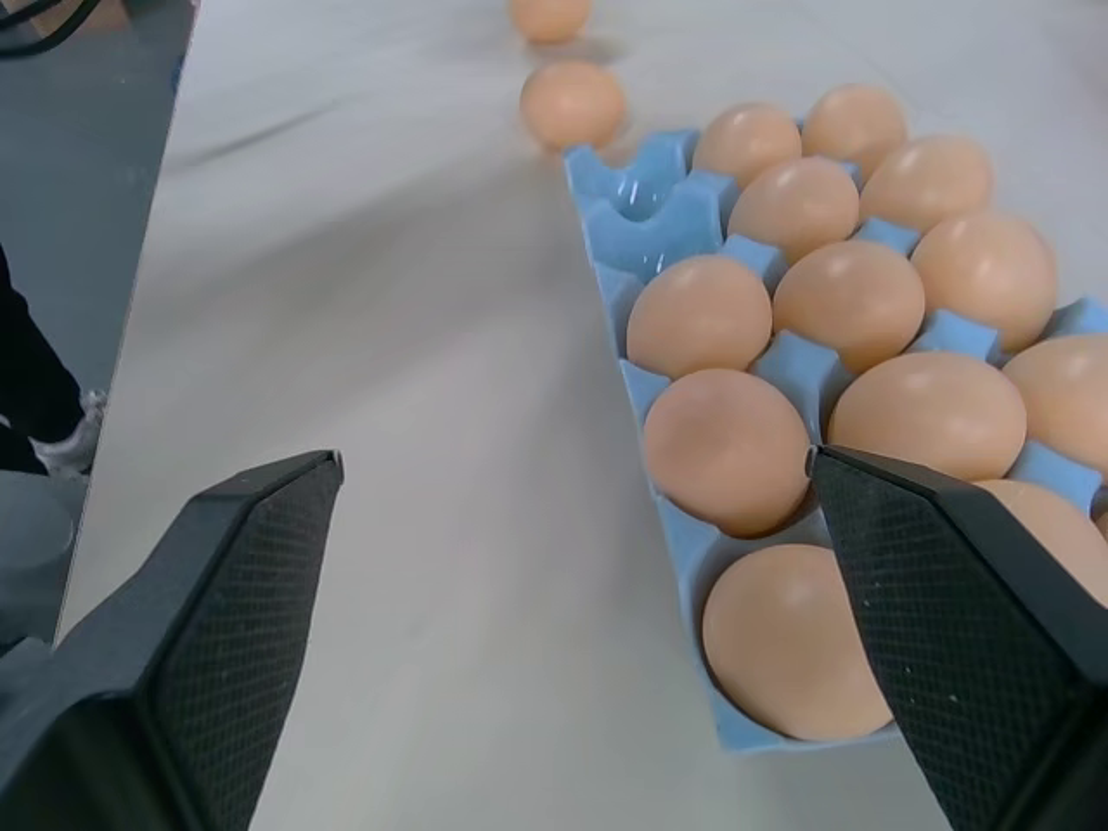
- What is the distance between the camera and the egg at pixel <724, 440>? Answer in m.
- 0.157 m
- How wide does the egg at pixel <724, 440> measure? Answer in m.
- 0.041 m
